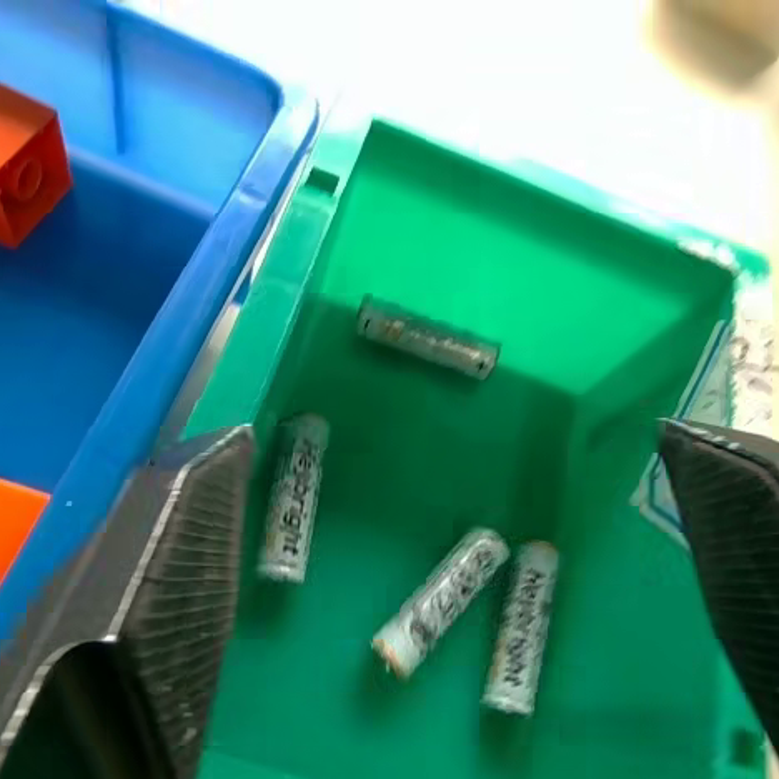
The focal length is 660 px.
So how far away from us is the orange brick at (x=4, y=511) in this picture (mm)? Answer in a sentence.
The camera sees the orange brick at (x=4, y=511) at a depth of 159 mm.
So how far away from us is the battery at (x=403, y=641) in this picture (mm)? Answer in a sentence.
The camera sees the battery at (x=403, y=641) at a depth of 182 mm.
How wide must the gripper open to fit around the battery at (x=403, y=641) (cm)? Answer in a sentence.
Measured across, the battery at (x=403, y=641) comes to 1.3 cm.
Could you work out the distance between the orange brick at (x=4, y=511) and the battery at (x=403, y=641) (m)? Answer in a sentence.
The vector from the orange brick at (x=4, y=511) to the battery at (x=403, y=641) has a length of 0.109 m.
